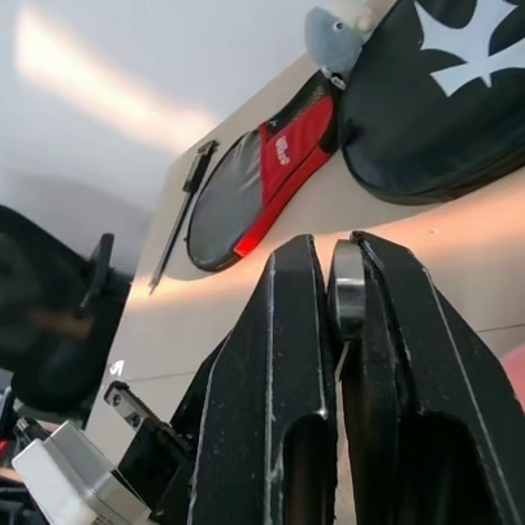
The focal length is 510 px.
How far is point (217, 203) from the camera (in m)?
0.632
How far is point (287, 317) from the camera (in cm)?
6.8
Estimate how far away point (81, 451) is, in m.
0.212
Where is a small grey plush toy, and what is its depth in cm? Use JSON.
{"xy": [339, 27], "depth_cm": 46.4}
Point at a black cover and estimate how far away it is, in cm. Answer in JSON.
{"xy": [469, 83], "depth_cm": 32.8}
